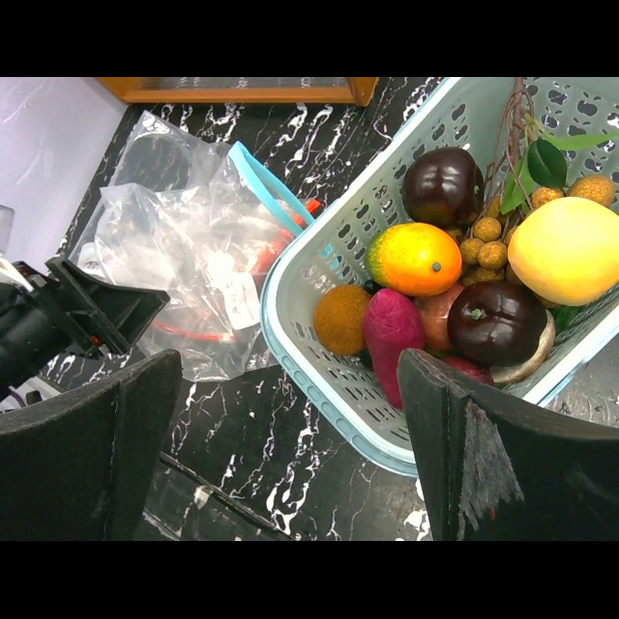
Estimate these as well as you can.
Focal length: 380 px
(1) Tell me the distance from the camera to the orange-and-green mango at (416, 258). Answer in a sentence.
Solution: It's about 27 cm away.
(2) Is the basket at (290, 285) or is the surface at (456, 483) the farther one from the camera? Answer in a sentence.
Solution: It would be the basket at (290, 285).
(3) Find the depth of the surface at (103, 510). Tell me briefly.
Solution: 9 cm from the camera.
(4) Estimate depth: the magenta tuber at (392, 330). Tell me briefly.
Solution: 28 cm from the camera.
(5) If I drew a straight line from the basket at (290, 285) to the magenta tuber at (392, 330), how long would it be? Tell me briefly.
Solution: 9 cm
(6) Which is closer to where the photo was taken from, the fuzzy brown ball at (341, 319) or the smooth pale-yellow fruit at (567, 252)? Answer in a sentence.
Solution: I'd say the smooth pale-yellow fruit.
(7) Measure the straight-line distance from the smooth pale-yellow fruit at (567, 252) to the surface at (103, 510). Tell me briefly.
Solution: Just about 25 cm.
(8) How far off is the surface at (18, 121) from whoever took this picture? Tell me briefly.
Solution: About 61 cm.
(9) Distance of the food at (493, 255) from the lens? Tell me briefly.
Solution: 28 cm, roughly.
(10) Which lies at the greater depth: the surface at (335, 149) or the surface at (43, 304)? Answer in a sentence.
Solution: The surface at (335, 149), it's more distant.
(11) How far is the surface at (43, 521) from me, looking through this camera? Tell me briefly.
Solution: 7 cm.
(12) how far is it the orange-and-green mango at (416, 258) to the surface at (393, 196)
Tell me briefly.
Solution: Roughly 8 cm in a straight line.
